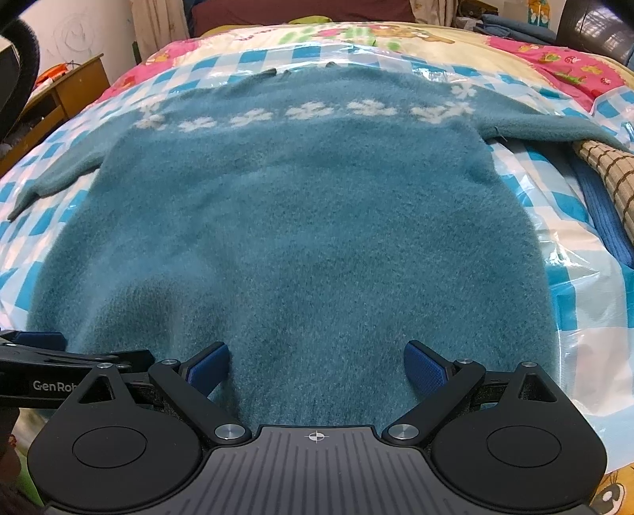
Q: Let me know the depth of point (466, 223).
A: Its depth is about 18.1 cm.
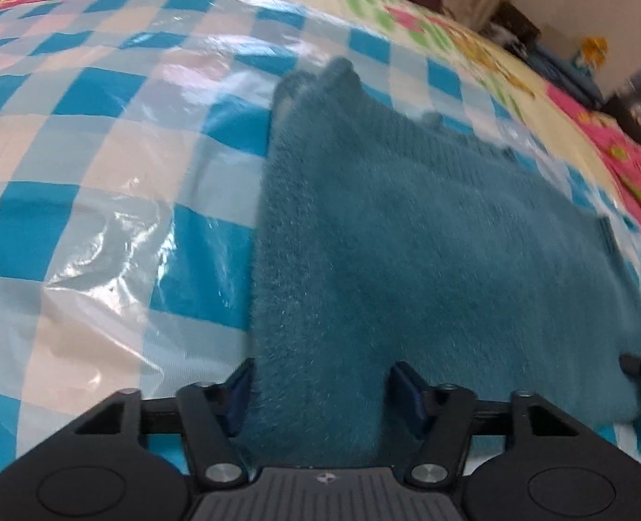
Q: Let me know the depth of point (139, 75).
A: Its depth is about 21.2 cm.
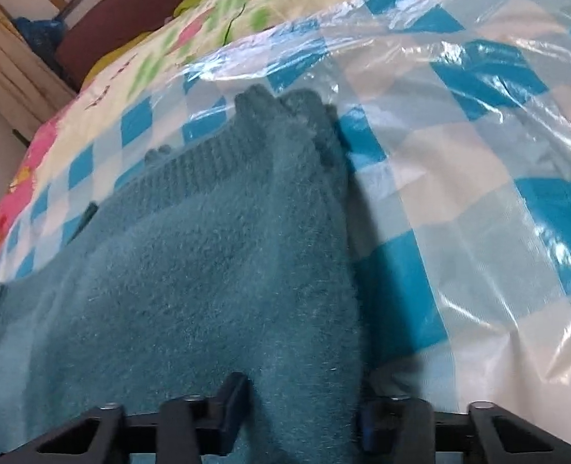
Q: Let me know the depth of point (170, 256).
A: Its depth is about 19.6 cm.
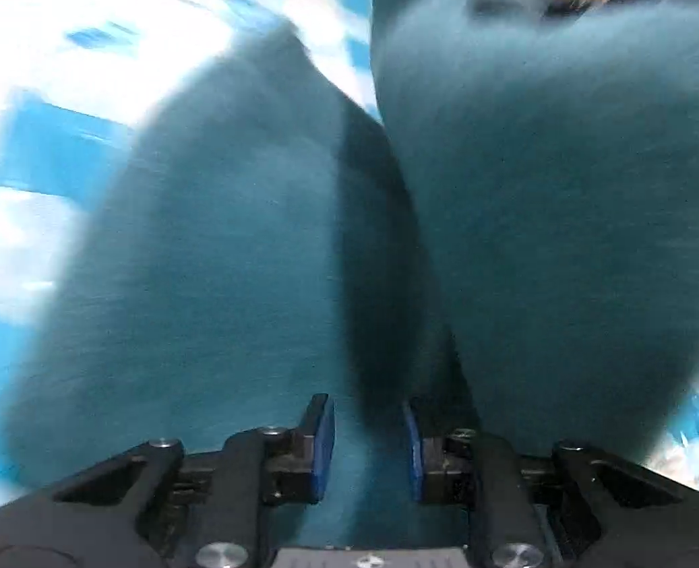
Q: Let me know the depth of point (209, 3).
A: Its depth is about 33.4 cm.
